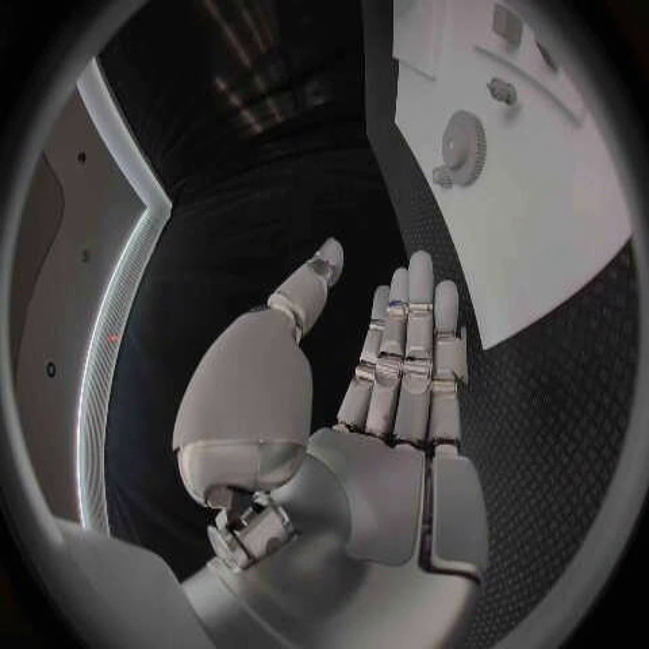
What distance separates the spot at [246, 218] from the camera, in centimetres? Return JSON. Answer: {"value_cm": 101.1}
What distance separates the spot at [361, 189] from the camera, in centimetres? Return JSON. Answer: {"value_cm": 94.6}
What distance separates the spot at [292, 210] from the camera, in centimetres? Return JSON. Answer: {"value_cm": 96.3}
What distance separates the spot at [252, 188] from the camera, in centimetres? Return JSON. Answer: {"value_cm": 111.9}
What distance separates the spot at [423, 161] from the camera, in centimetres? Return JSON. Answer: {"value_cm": 19.8}
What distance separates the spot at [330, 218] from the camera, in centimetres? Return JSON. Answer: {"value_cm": 90.4}
